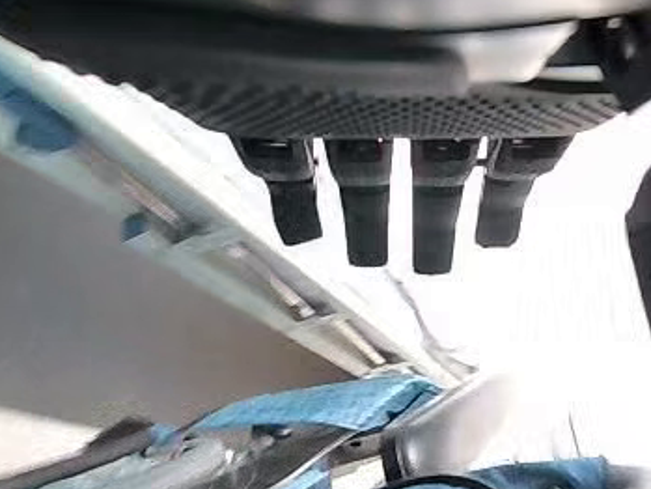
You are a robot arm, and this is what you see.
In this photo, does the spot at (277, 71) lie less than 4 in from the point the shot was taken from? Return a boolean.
true
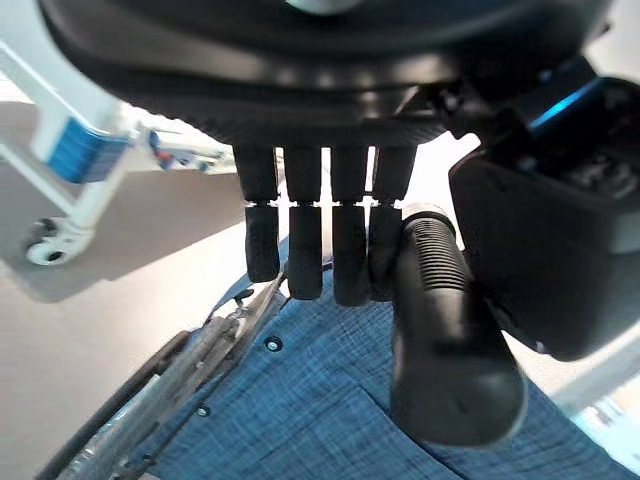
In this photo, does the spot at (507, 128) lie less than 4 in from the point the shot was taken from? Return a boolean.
true
